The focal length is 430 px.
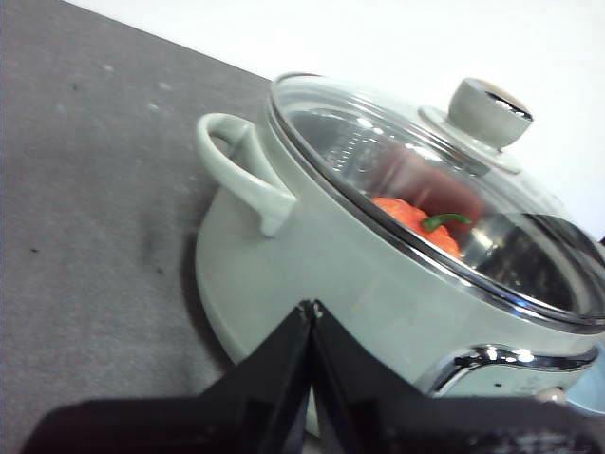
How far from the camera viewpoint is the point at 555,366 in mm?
191

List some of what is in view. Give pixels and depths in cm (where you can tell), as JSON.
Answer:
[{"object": "steamer", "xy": [311, 275], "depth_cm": 19.7}, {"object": "lid", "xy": [427, 179]}, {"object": "pumpkin", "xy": [413, 218]}]

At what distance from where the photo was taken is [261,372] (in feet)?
0.286

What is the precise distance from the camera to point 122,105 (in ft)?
1.463

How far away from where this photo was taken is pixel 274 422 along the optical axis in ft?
0.247

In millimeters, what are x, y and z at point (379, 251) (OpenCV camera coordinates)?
(32, 10, 178)

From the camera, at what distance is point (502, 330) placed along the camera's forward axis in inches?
7.01

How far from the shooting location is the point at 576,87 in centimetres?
87.6

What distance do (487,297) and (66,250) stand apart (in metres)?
0.242

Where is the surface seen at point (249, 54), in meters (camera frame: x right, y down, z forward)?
(-0.090, -0.293, 0.738)

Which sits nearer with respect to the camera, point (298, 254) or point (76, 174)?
point (298, 254)

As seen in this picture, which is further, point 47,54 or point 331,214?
point 47,54

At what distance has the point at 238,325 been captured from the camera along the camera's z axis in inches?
9.10

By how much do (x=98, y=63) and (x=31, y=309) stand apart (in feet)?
1.203

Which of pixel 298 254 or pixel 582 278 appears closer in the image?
pixel 298 254

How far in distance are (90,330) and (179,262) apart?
82mm

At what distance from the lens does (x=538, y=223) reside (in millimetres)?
310

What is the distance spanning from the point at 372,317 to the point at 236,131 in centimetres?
12.0
